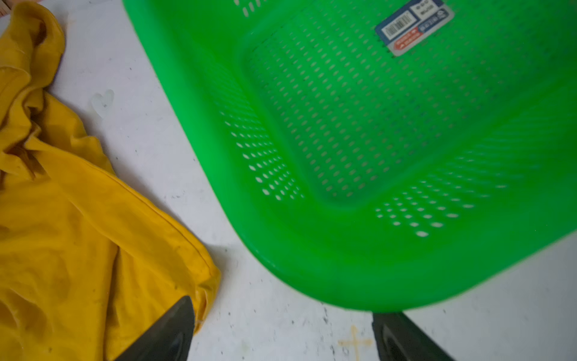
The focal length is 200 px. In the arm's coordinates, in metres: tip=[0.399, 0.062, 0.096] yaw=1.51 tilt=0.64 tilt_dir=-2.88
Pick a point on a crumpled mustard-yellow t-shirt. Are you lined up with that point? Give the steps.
Crumpled mustard-yellow t-shirt: pixel (78, 219)
Going straight down, the gripper lands at: (302, 267)
Error right in the image: about -0.255 m
Error up in the image: about 0.041 m
Image right, in the arm's axes = (cos(yaw), sin(yaw)) = (cos(1.51), sin(1.51)) = (0.061, 0.998)
Image up, in the arm's axes = (-sin(yaw), cos(yaw)) = (-0.998, 0.061)
Move = error right * image right + error up * image up = -0.255 * (0.061, 0.998) + 0.041 * (-0.998, 0.061) = (-0.056, -0.252) m
Goal = tip + move = (0.399, 0.062) + (-0.056, -0.252) = (0.343, -0.190) m
Length of the move = sqrt((-0.056)^2 + (-0.252)^2) = 0.258 m
Lined up (within 0.02 m)? 0.258 >= 0.02, so no
